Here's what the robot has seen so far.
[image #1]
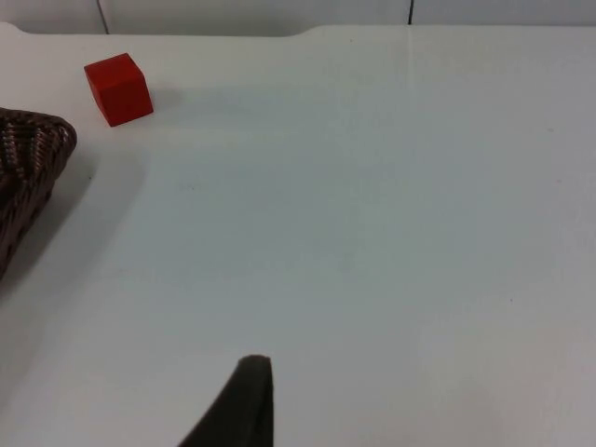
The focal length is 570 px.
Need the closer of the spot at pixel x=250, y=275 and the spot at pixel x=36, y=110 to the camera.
the spot at pixel x=250, y=275
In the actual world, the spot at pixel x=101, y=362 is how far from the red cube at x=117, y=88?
about 291 mm
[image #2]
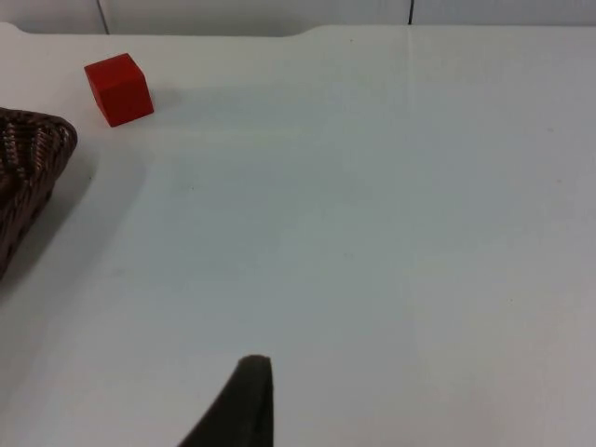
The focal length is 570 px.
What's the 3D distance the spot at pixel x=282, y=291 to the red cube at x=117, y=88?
about 284 mm
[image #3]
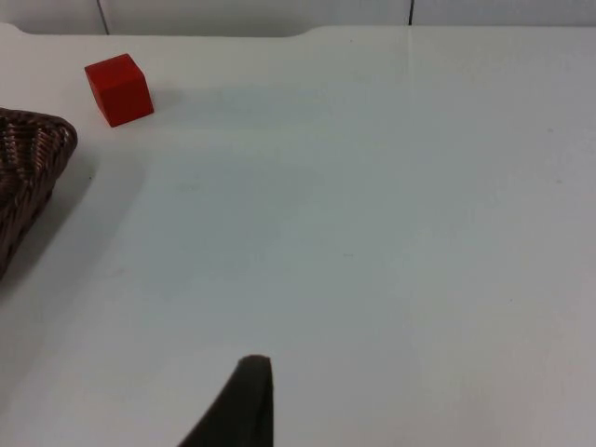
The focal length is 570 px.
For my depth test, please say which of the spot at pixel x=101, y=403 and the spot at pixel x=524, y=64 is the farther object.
the spot at pixel x=524, y=64
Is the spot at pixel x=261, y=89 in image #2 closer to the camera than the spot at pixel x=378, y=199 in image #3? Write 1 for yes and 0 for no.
0
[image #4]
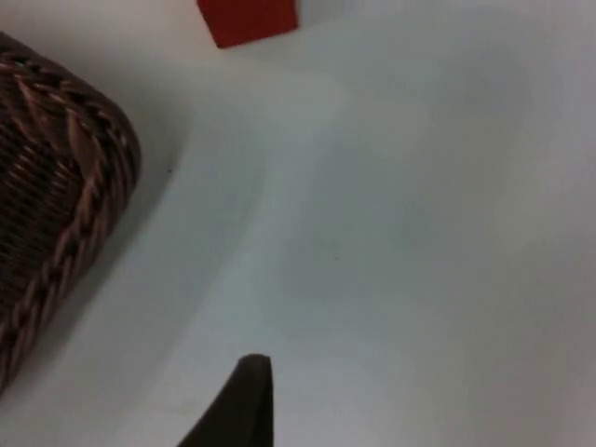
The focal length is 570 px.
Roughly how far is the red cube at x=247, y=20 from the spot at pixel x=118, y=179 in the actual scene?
about 115 mm
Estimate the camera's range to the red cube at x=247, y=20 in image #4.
about 301 mm
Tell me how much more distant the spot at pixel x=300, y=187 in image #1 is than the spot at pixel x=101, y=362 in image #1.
about 114 mm
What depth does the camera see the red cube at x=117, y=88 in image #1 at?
about 580 mm
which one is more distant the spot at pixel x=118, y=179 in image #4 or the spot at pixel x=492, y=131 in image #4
the spot at pixel x=492, y=131 in image #4
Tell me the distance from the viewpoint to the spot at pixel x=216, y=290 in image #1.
about 468 mm
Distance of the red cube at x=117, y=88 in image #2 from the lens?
about 580 mm
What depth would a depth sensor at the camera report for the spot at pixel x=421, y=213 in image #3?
about 517 mm
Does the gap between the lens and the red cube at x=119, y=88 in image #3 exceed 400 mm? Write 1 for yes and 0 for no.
1
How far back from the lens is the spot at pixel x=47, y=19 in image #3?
about 750 mm
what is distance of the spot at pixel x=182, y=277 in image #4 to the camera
about 308 mm
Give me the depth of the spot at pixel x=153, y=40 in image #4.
about 334 mm
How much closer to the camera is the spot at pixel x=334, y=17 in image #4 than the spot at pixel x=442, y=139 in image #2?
254 mm
